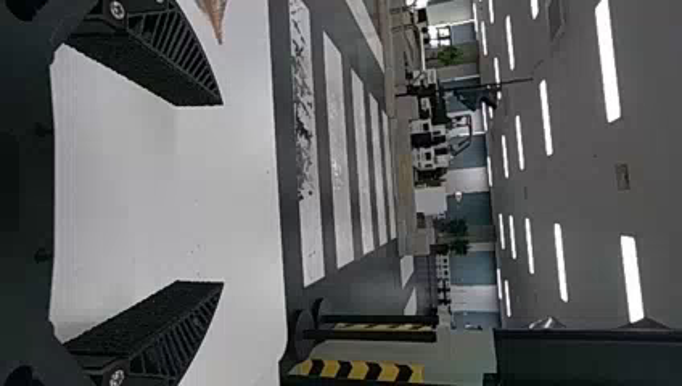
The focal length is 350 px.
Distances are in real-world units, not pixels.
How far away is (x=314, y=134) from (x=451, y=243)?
1142.0cm

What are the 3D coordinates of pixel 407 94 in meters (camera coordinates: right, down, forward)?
(1.194, -1.902, 6.813)

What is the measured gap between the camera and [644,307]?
3227mm

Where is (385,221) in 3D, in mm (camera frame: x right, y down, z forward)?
(602, 462, 5447)

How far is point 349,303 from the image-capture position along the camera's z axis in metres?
3.42

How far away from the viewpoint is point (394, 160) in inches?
261.65

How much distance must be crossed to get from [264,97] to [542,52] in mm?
6473

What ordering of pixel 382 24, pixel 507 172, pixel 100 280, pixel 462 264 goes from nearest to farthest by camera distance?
pixel 100 280, pixel 382 24, pixel 507 172, pixel 462 264

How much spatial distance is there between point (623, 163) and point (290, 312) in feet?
11.37

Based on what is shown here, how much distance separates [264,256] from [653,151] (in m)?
3.59

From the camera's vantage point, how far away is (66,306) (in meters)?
0.28

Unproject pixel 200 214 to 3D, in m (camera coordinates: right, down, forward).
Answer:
(-0.183, 0.029, 0.435)

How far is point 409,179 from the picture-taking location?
7646 millimetres

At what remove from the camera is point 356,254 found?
374.0 cm

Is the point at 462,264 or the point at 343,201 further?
the point at 462,264

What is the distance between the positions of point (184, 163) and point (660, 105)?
3636mm

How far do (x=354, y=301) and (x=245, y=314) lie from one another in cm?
322.7

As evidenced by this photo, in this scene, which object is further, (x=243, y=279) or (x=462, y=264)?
(x=462, y=264)

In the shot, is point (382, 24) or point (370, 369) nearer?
point (370, 369)

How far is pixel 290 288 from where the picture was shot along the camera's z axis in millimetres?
2255

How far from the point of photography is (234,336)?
47.8 centimetres

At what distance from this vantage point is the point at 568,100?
475.3 cm

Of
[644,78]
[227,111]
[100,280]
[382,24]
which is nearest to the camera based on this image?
[100,280]
